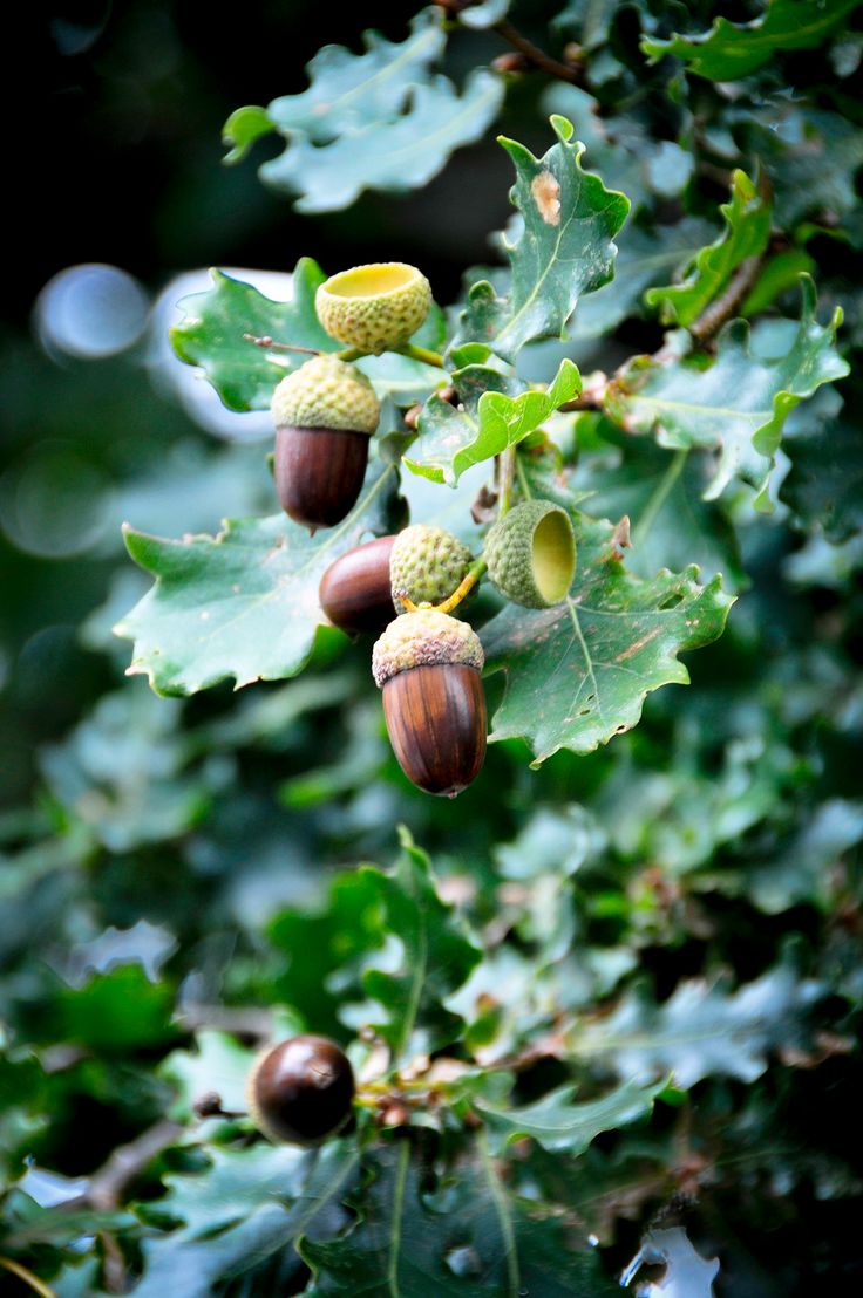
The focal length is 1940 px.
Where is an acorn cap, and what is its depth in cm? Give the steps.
Location: (374, 305)
Opposite edges: (318, 315), (430, 295)
Size in pixels = √((430 − 318)² + (315 − 295)²) = 114 px
Actual size ≈ 1.7 cm
Depth = focal length × actual size / size in pixels = 1940 × 1.7 / 114 = 28.9 cm
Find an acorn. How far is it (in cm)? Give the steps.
Location: (433, 698)
Opposite edges: (420, 609), (448, 796)
Size in pixels = √((448 − 420)² + (796 − 609)²) = 189 px
Actual size ≈ 2.6 cm
Depth = focal length × actual size / size in pixels = 1940 × 2.6 / 189 = 26.7 cm
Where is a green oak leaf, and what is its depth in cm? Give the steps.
Location: (242, 593)
Opposite edges: (130, 665), (395, 500)
Size in pixels = √((395 − 130)² + (665 − 500)²) = 312 px
Actual size ≈ 4.9 cm
Depth = focal length × actual size / size in pixels = 1940 × 4.9 / 312 = 30.5 cm
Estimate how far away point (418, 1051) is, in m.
0.344
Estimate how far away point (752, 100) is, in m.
0.342
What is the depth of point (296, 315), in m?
0.322
